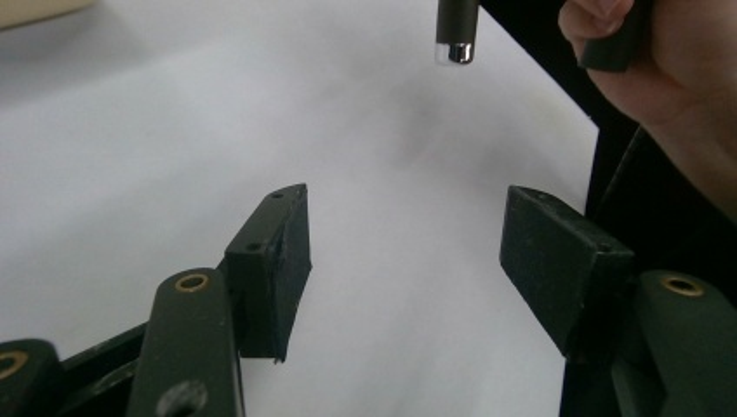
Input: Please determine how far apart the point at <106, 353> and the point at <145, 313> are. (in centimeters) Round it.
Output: Around 7cm
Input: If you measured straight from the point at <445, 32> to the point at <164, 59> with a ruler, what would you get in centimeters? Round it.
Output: Around 13cm
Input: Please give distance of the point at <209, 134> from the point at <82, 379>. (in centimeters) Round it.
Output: Around 13cm
